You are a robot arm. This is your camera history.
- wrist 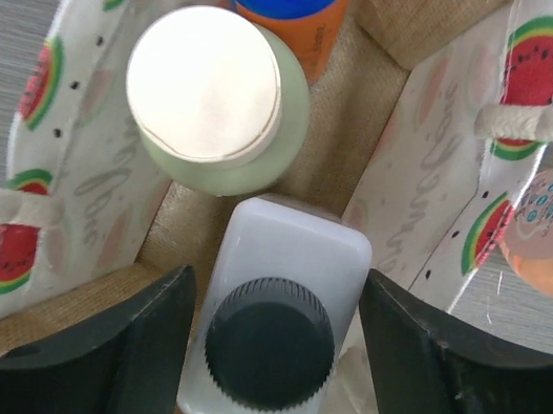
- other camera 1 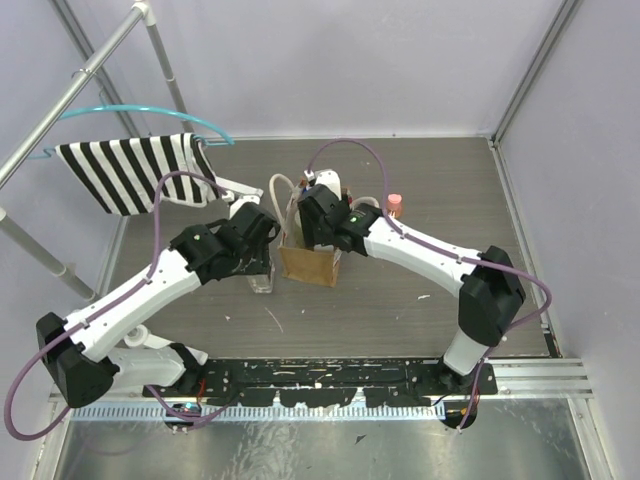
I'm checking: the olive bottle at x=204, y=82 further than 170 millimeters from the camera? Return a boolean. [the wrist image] False
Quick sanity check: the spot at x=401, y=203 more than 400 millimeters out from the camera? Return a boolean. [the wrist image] False
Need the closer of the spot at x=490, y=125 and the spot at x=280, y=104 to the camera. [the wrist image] The spot at x=280, y=104.
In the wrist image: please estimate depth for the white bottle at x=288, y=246 120 millimeters.
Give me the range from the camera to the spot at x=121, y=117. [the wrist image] 188 millimeters.
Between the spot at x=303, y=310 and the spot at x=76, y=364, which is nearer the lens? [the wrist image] The spot at x=76, y=364.
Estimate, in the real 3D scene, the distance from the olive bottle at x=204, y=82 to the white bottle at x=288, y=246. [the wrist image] 56 millimeters.
